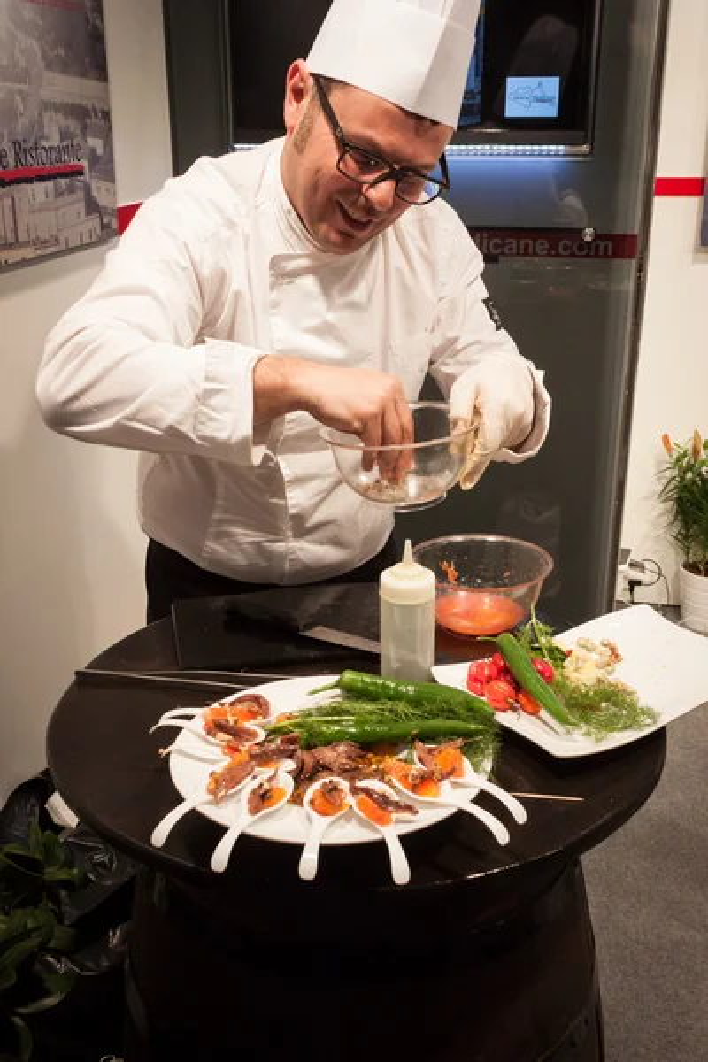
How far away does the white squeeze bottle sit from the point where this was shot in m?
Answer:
Approximately 1.65 meters.
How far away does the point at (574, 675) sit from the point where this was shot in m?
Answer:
Approximately 1.65 meters.
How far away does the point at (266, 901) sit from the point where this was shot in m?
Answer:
Approximately 1.44 meters.
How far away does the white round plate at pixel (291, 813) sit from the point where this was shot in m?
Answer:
Approximately 1.42 meters.
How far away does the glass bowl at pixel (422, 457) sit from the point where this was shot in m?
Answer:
Approximately 1.70 meters.
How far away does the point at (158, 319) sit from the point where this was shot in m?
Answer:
Approximately 1.77 meters.
